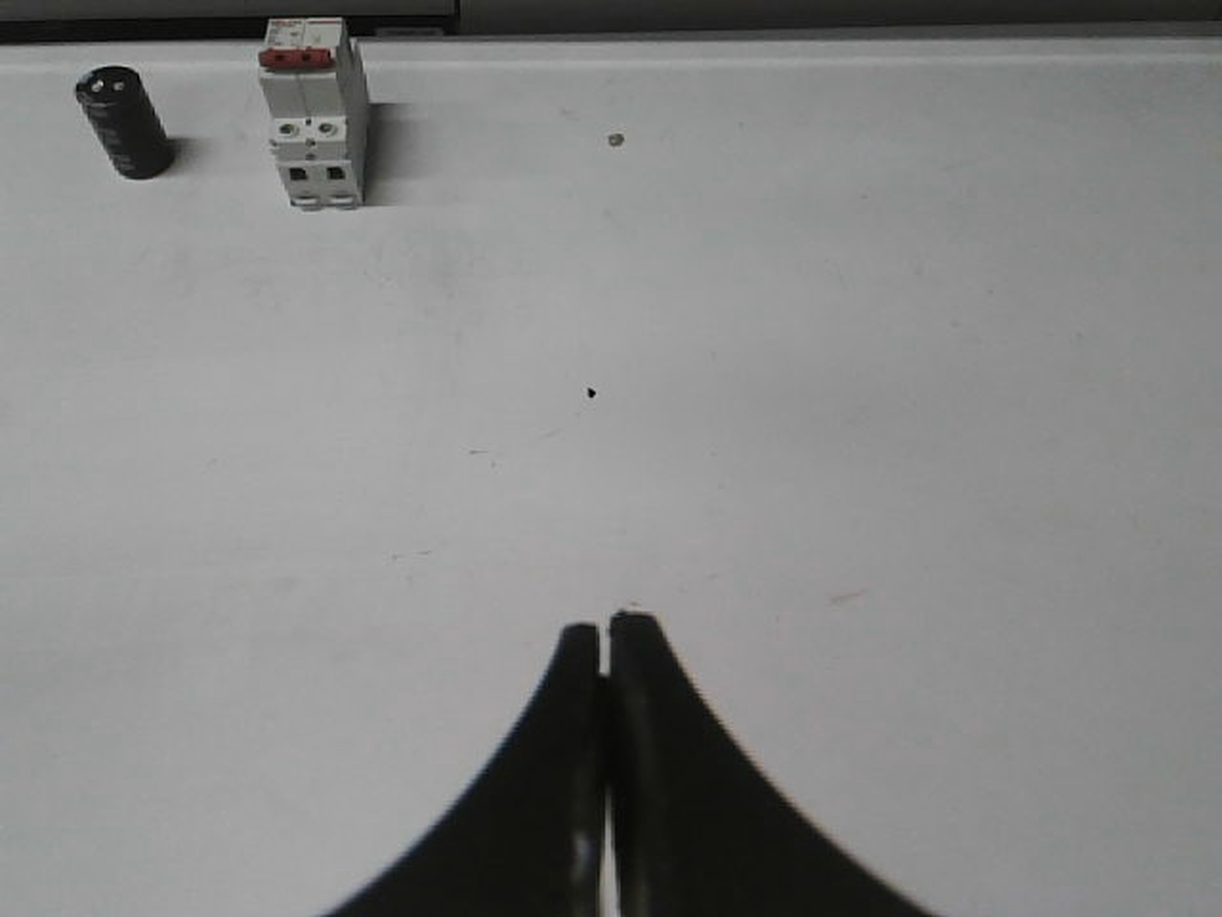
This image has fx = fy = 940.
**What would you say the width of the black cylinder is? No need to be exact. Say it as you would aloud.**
Three centimetres

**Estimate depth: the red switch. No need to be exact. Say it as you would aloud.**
Forty-four centimetres

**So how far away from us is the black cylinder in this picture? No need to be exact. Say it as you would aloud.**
Forty-five centimetres

